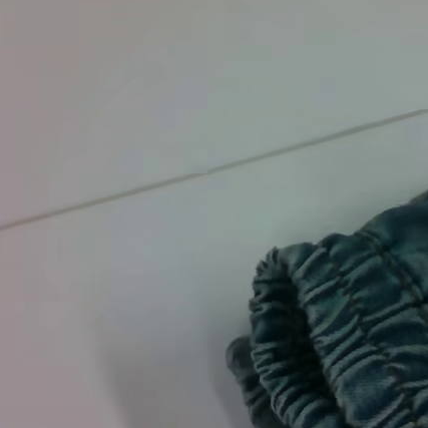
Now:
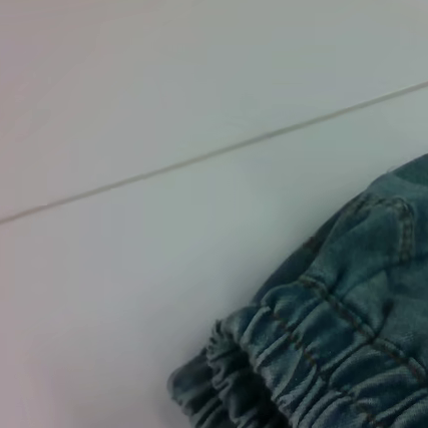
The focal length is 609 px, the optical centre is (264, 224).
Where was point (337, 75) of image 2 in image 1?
[415, 64]
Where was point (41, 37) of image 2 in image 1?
[120, 20]
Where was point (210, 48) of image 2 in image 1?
[286, 34]
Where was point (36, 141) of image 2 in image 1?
[113, 120]
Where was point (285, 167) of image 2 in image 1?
[359, 154]
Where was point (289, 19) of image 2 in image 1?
[366, 7]
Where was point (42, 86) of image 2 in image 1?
[120, 67]
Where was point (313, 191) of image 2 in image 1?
[388, 180]
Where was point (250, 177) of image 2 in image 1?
[323, 163]
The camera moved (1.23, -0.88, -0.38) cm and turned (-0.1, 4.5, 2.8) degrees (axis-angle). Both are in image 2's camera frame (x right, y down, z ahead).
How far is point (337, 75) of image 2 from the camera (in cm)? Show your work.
Same point in image 1: (415, 64)
Lens distortion: small
Without the rotation = (415, 64) rotated by (0.1, -4.5, -2.8) degrees = (357, 59)
Disparity in x = 357 - 337 = 20 px
Pixels from centre = 357 - 264 = 93 px
Depth = (focal length × move right - pixels from centre × move ahead) / disparity = (609 × 1.23 - 93 × (-0.38)) / 20 = (749.07 - (-35.34)) / 20 = 784.41 / 20 = 39.2 cm
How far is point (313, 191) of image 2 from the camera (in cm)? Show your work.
Same point in image 1: (388, 180)
Lens distortion: small
Without the rotation = (388, 180) rotated by (0.1, -4.5, -2.8) degrees = (337, 175)
Disparity in x = 337 - 313 = 24 px
Pixels from centre = 337 - 264 = 73 px
Depth = (focal length × move right - pixels from centre × move ahead) / disparity = (609 × 1.23 - 73 × (-0.38)) / 24 = (749.07 - (-27.74)) / 24 = 776.81 / 24 = 32.4 cm
